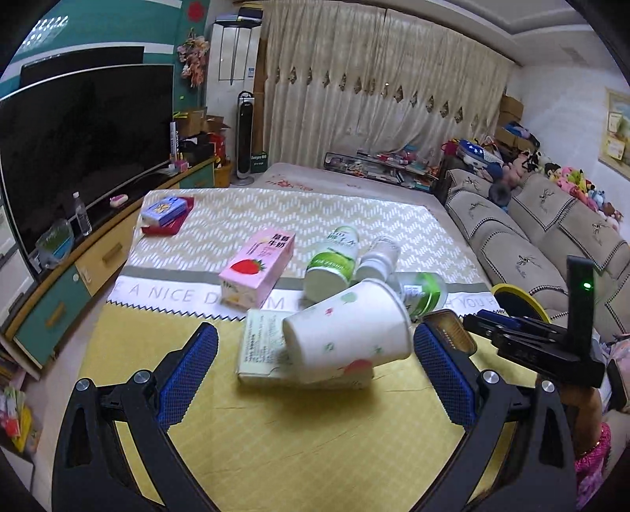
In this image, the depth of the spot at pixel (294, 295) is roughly 11.6in.
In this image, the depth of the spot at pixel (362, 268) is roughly 11.8in.
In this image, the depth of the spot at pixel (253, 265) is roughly 10.6in.
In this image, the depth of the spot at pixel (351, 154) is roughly 105.5in.
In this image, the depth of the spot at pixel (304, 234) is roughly 15.9in.
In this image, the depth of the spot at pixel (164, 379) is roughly 2.5in.
